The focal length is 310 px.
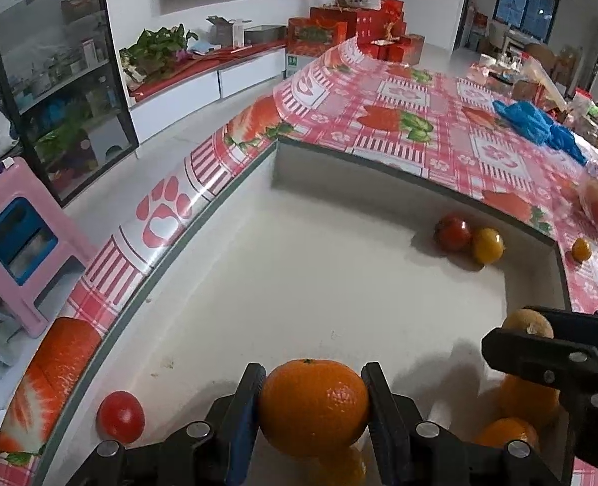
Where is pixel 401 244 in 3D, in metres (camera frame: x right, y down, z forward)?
(0.066, 0.000, 0.192)

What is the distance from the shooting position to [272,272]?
0.17 meters

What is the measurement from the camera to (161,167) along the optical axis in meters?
1.23

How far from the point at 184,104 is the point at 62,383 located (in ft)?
5.20

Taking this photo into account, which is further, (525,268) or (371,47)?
(371,47)

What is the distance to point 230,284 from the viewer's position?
0.17 metres

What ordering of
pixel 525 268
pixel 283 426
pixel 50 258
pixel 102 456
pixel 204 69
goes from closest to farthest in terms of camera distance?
1. pixel 102 456
2. pixel 283 426
3. pixel 525 268
4. pixel 50 258
5. pixel 204 69

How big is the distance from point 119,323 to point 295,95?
0.957ft

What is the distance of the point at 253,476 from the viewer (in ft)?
0.33

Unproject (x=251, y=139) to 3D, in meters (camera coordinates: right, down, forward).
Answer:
(-0.040, -0.089, 0.251)

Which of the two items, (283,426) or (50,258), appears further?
(50,258)

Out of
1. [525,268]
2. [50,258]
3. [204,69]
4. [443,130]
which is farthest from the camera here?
[204,69]

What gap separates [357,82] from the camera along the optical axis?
0.41 metres

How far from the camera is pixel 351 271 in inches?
6.93

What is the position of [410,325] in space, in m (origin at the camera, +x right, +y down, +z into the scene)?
(0.059, 0.043, 0.153)

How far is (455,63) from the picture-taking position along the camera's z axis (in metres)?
3.09

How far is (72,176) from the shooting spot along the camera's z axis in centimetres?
104.4

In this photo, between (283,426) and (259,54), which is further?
(259,54)

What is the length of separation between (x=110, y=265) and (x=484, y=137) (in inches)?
16.32

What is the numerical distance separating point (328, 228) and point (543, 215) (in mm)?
222

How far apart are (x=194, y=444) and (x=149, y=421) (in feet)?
0.24

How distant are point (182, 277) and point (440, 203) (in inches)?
6.40

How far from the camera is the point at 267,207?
8.32 inches
